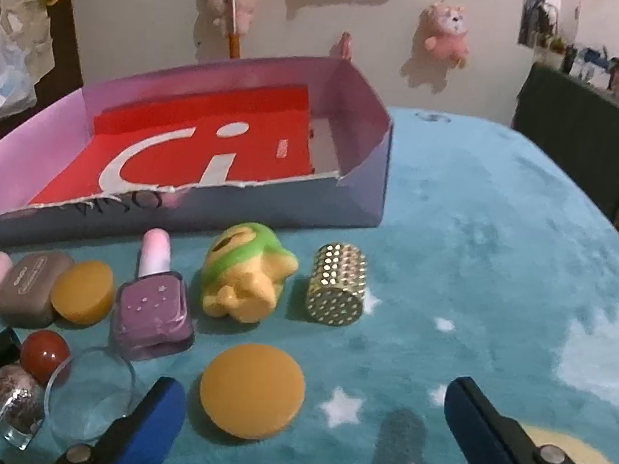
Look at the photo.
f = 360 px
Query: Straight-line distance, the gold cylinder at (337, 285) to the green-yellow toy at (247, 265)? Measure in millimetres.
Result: They're about 38 mm apart.
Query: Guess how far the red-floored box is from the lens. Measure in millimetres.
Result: Around 297 mm.
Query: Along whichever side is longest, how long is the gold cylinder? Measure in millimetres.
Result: Around 38 mm long.
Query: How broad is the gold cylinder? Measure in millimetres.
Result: Roughly 24 mm.
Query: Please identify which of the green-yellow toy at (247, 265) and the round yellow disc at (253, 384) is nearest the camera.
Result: The closer one is the round yellow disc.
